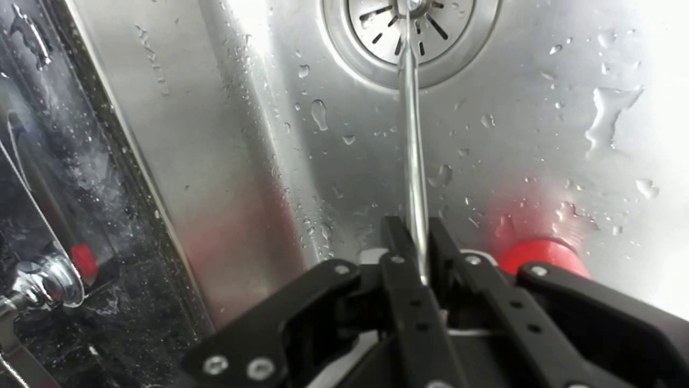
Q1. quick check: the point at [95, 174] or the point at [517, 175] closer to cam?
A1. The point at [95, 174]

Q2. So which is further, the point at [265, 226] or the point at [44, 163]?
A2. The point at [265, 226]

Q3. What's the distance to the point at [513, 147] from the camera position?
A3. Approximately 27.1 centimeters

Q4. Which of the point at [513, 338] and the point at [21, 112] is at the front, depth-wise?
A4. The point at [513, 338]

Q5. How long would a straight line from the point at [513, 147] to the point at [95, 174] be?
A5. Approximately 25.6 centimeters

